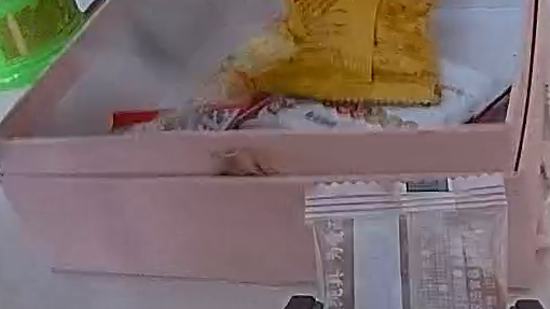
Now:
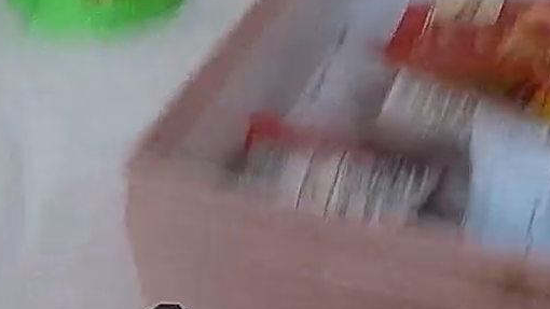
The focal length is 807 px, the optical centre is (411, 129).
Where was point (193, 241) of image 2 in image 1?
[44, 186]
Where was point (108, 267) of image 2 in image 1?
[22, 237]
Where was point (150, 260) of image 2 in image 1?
[26, 210]
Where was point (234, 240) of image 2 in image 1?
[65, 177]
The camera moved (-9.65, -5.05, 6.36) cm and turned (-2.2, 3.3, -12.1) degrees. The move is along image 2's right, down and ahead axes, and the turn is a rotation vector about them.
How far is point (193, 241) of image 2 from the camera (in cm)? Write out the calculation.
Same point in image 1: (44, 186)
Lens distortion: too large to triangulate
Depth ≈ 21.0 cm
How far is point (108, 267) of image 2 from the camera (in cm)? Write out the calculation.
Same point in image 1: (22, 237)
Lens distortion: too large to triangulate
Depth ≈ 25.9 cm
